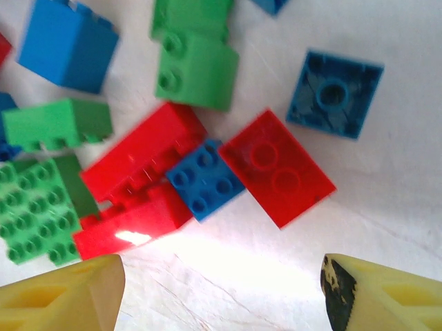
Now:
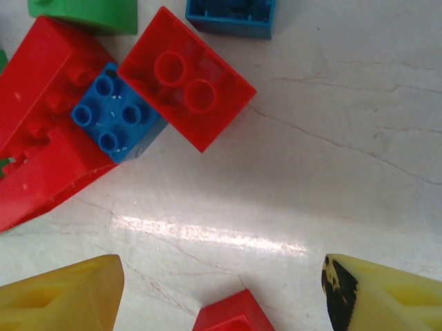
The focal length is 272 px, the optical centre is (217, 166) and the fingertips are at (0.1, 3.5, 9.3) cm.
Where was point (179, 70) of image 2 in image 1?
[271, 158]
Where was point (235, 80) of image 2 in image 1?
[319, 176]
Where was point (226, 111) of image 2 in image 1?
[306, 199]
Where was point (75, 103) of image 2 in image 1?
[173, 166]
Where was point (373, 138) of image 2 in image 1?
[427, 234]
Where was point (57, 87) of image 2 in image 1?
[162, 154]
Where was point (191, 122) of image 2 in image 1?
[274, 201]
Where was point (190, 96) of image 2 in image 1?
[277, 181]
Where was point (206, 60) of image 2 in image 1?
[296, 155]
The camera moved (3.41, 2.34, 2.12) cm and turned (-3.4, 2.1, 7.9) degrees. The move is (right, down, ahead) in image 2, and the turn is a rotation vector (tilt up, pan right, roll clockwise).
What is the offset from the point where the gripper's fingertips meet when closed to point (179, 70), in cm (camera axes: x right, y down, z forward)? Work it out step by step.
In image 1: (271, 158)
Lens distortion: small
With the camera's turn undone = (271, 158) rotated by (3.4, -2.1, -7.9) degrees = (258, 135)
Disparity in x = 258 - 179 = 79 px
Pixels from centre = 258 - 217 = 41 px
Depth = (focal length * move right - pixels from centre * move ahead) / disparity = (272 * 3.41 - 41 * 2.12) / 79 = (927.52 - 86.92) / 79 = 840.6 / 79 = 10.6 cm
Right of the camera = (x - centre x) * depth / focal length = (179 - 217) * 10.6 / 272 = -1.5 cm
Down from the camera = (y - centre y) * depth / focal length = (70 - 166) * 10.6 / 272 = -3.7 cm
From the fingertips = (right, down, depth) - fingertips = (-1.5, -3.7, 10.6) - (0.1, 3.5, 9.3) = (-1.6, -7.2, 1.3) cm
Between the fingers? no
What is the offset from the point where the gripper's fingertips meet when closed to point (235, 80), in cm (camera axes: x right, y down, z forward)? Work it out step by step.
In image 1: (319, 176)
Lens distortion: small
With the camera's turn undone = (319, 176) rotated by (3.4, -2.1, -7.9) degrees = (307, 147)
Disparity in x = 307 - 235 = 72 px
Pixels from centre = 307 - 217 = 90 px
Depth = (focal length * move right - pixels from centre * move ahead) / disparity = (272 * 3.41 - 90 * 2.12) / 72 = (927.52 - 190.8) / 72 = 736.72 / 72 = 10.2 cm
Right of the camera = (x - centre x) * depth / focal length = (235 - 217) * 10.2 / 272 = 0.7 cm
Down from the camera = (y - centre y) * depth / focal length = (80 - 166) * 10.2 / 272 = -3.2 cm
From the fingertips = (right, down, depth) - fingertips = (0.7, -3.2, 10.2) - (0.1, 3.5, 9.3) = (0.6, -6.7, 0.9) cm
Between the fingers? no
